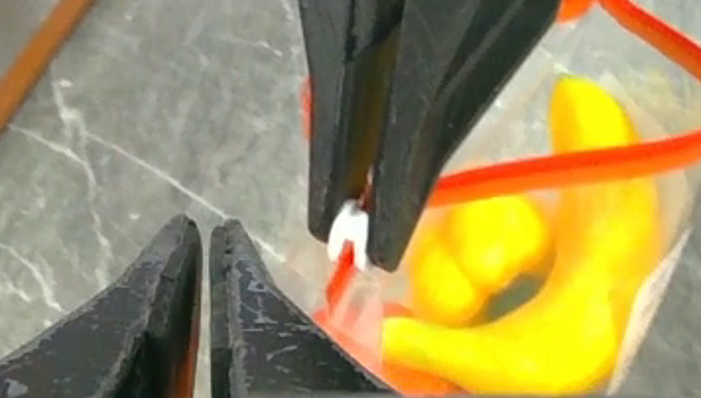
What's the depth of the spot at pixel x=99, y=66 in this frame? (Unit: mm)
606 millimetres.
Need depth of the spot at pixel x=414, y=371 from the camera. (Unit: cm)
27.2 centimetres.
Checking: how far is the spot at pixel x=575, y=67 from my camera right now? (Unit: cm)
57.2 centimetres.
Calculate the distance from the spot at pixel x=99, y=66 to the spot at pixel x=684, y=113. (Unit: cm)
39.4 centimetres.
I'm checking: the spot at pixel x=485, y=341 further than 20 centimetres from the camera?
Yes.
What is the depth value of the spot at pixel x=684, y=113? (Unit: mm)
542 millimetres.
